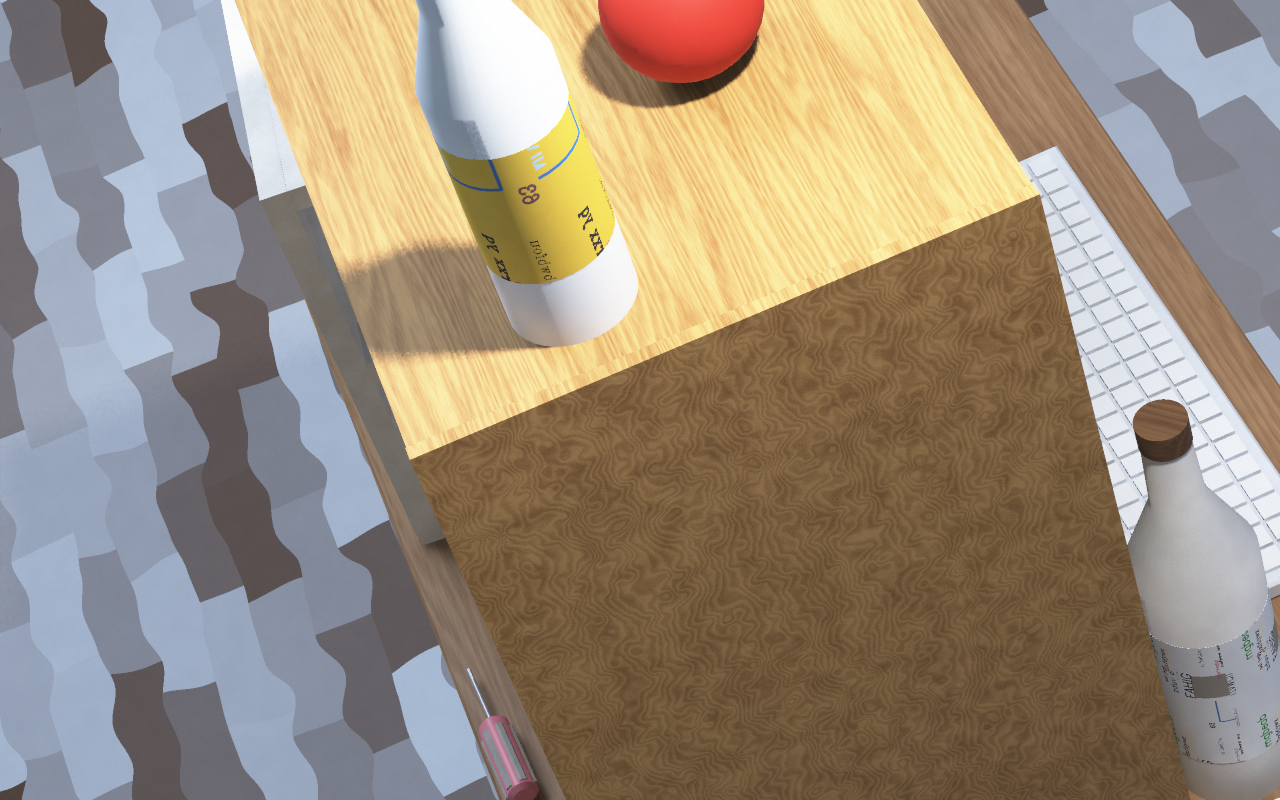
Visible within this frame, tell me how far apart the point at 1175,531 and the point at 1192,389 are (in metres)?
0.367

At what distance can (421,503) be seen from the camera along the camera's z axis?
2.389m

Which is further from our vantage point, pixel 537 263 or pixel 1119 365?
pixel 1119 365

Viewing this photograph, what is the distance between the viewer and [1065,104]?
8.349ft

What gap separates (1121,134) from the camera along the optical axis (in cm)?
385.3

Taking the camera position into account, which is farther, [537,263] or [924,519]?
[924,519]

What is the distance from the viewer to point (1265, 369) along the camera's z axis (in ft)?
7.640

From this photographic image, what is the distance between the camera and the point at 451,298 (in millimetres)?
1598

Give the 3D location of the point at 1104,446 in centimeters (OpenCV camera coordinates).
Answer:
(29.8, 3.0, 229.7)

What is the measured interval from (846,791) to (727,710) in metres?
0.101

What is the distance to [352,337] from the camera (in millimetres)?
2274

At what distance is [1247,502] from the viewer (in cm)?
224.0

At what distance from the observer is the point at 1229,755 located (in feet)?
6.798

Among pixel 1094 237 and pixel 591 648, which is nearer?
pixel 591 648

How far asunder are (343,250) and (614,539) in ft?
0.603

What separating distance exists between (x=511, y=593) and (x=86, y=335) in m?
2.528

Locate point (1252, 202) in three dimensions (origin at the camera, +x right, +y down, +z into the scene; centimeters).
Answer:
(64.0, -20.6, 373.5)

